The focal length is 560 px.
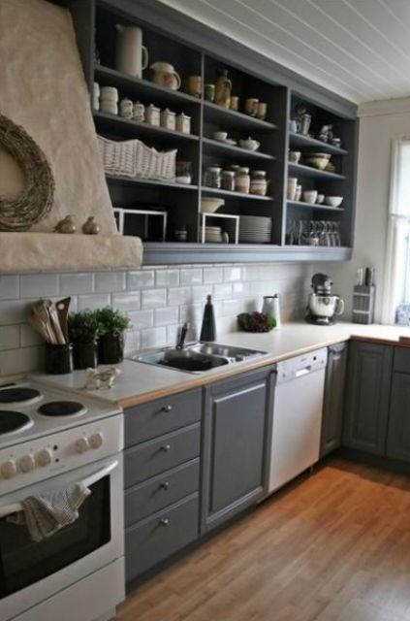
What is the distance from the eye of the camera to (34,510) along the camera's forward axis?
1.69 m

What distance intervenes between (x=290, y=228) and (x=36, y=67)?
7.57 ft

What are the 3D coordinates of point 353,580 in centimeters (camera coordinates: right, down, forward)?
(65, 119, 247)

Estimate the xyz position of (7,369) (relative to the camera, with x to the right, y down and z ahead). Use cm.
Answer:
(-83, 24, 234)

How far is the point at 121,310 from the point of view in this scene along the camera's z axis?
2.84m

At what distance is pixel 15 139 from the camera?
1953 millimetres

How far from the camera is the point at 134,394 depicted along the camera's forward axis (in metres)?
2.12

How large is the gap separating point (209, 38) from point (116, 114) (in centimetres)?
69

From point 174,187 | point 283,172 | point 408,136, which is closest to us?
point 174,187

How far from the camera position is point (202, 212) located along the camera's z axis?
9.48ft

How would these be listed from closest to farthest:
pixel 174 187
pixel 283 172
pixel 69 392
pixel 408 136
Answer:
pixel 69 392
pixel 174 187
pixel 283 172
pixel 408 136

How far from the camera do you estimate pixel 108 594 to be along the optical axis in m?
2.05

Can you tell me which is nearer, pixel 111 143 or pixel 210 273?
pixel 111 143

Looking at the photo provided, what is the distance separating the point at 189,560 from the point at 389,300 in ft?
8.14

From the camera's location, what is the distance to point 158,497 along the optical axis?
7.55ft

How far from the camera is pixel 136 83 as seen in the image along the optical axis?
2445 mm

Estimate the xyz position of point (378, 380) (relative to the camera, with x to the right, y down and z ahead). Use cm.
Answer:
(112, 45, 361)

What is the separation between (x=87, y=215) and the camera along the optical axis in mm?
2178

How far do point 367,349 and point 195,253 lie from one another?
4.89ft

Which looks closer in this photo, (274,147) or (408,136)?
(274,147)

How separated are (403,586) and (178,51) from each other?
2754 millimetres

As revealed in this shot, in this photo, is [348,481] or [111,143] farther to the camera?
[348,481]

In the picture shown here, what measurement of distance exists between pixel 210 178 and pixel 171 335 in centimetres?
89
